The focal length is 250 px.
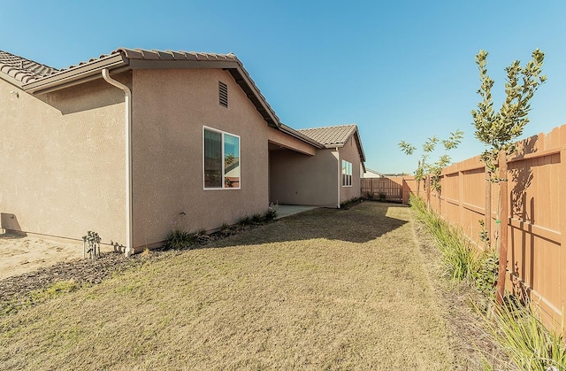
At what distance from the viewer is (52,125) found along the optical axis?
6062mm

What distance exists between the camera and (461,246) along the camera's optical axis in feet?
14.2

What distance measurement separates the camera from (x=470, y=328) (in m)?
2.69

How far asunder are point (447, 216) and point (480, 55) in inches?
246

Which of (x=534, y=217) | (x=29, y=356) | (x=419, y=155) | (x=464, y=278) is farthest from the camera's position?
(x=419, y=155)

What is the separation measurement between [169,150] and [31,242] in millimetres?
4207

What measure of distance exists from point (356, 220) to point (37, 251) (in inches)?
386

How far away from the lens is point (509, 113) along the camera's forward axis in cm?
272

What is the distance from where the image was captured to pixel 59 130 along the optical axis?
19.5 feet

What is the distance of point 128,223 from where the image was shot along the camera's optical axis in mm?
5047

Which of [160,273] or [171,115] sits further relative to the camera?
[171,115]

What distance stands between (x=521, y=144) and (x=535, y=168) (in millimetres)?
437

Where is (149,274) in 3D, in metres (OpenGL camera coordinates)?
(-2.29, -1.51, -4.20)

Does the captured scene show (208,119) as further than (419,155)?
No

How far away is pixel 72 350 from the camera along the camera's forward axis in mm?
2314

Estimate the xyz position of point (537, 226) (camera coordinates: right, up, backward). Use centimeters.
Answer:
(273, -44, -263)

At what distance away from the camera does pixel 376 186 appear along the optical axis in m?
22.0

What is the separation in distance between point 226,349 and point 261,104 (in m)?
8.08

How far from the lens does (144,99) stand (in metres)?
5.33

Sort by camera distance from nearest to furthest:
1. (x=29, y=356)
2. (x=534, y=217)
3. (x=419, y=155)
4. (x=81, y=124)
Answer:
(x=29, y=356), (x=534, y=217), (x=81, y=124), (x=419, y=155)

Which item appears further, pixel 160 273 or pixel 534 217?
pixel 160 273

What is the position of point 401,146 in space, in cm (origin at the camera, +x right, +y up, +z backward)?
(876, 289, -1819)

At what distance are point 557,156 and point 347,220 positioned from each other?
812cm
